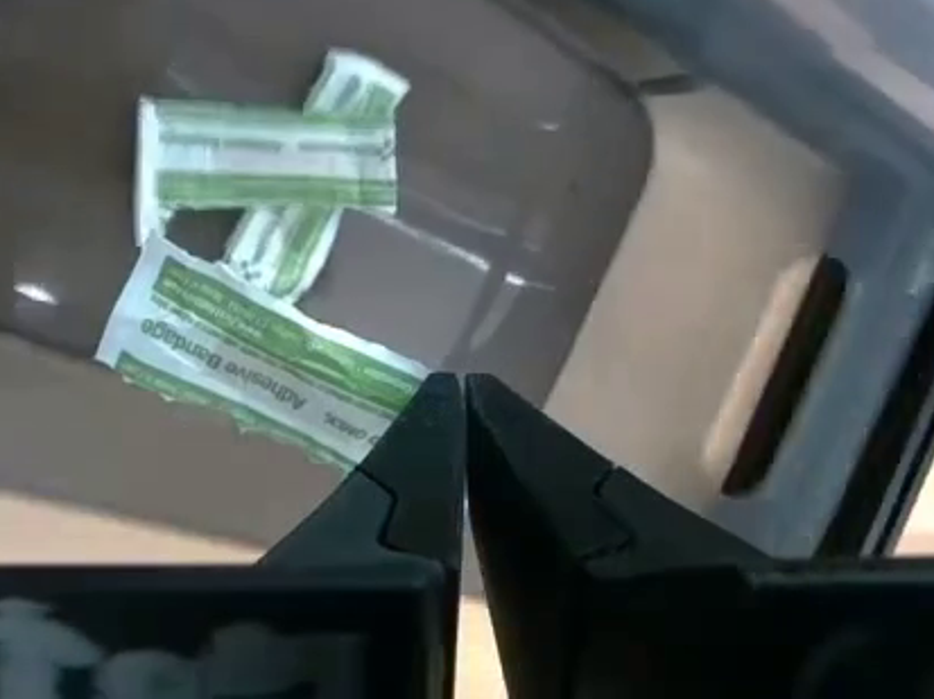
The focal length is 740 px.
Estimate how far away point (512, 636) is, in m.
0.081
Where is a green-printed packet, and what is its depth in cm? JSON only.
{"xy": [213, 344], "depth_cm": 17.0}
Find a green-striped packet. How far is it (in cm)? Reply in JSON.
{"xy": [279, 249], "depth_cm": 16.8}
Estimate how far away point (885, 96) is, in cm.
23.3
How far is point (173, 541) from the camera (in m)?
0.180
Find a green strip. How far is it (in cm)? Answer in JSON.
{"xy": [263, 329], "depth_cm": 17.3}
